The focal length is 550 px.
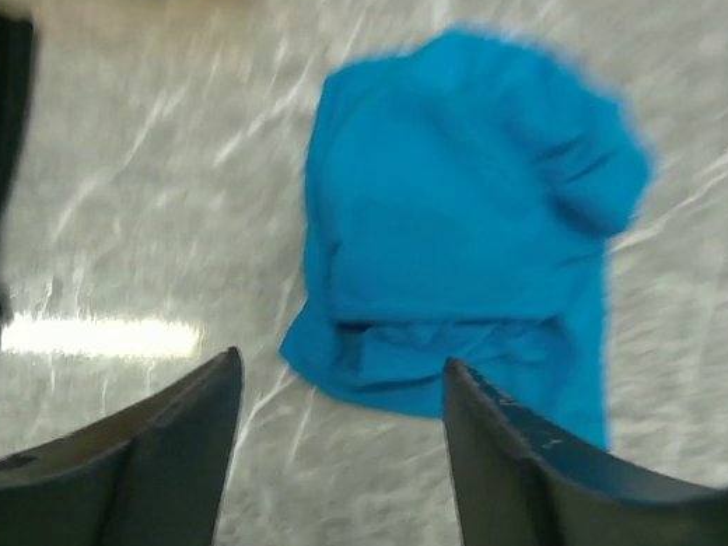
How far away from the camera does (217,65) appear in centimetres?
35.3

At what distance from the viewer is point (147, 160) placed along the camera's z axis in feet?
1.07

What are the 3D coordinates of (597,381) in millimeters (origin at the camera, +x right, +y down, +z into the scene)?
(160, 75, 372)

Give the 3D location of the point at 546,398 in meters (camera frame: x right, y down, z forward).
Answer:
(0.120, 0.082, 0.354)

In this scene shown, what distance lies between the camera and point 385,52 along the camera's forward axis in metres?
0.39

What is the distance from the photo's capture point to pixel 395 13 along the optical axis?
40.3cm

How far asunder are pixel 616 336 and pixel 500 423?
33.7 centimetres

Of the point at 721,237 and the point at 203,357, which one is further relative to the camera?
the point at 721,237

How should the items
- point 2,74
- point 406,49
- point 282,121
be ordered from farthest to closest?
point 406,49 > point 282,121 > point 2,74

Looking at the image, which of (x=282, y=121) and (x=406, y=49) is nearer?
(x=282, y=121)

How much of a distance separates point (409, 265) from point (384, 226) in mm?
26

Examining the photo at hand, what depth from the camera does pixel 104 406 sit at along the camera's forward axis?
0.29 m

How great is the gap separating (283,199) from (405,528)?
212 mm

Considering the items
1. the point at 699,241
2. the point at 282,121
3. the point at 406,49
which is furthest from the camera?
the point at 699,241

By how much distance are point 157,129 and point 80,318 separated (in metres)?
0.12

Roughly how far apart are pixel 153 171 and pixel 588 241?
0.29m

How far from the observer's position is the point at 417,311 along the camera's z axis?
1.013 ft

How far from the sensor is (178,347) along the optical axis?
30.4 cm

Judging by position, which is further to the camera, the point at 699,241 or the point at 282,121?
the point at 699,241

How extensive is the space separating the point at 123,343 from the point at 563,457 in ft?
0.89

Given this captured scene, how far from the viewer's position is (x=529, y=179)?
33.9 cm

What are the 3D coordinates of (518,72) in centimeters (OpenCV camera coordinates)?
(9.6, -12.4, 34.6)

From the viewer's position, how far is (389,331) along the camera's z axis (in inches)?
12.16
